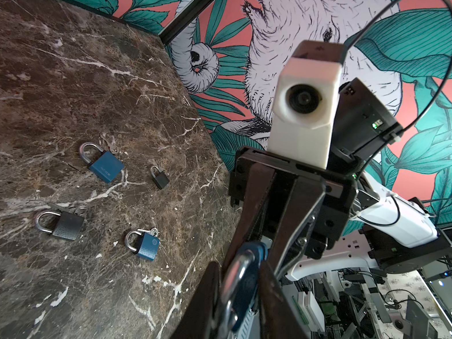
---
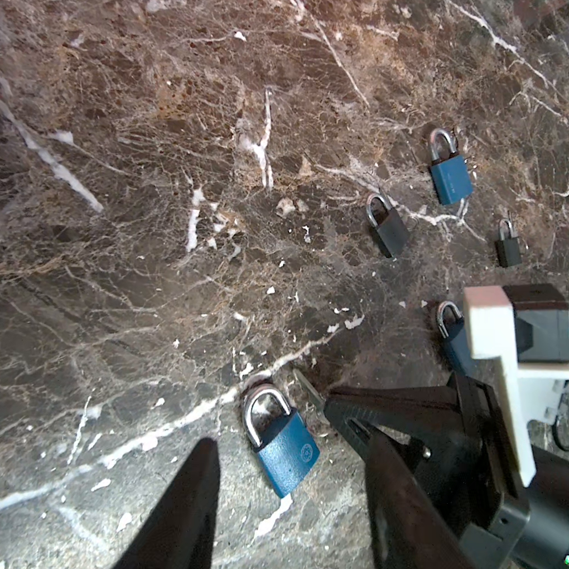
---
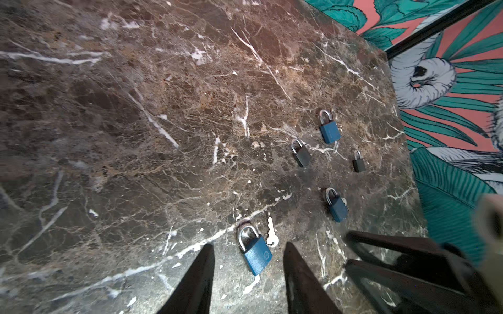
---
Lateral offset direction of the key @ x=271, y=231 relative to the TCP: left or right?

Right

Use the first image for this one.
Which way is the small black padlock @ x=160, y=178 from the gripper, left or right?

Left

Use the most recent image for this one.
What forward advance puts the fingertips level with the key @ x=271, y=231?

~5.4 inches

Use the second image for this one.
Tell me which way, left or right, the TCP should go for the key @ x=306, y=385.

Right

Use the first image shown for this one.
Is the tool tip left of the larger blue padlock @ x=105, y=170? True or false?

False

